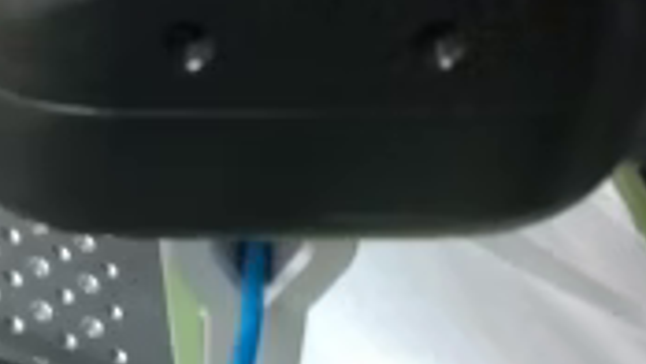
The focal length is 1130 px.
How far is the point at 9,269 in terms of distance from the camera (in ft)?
1.218

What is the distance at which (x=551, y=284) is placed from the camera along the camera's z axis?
0.665 m

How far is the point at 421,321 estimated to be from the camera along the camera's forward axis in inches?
20.97

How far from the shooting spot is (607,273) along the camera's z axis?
0.718 m

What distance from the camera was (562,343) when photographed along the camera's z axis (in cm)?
62.0
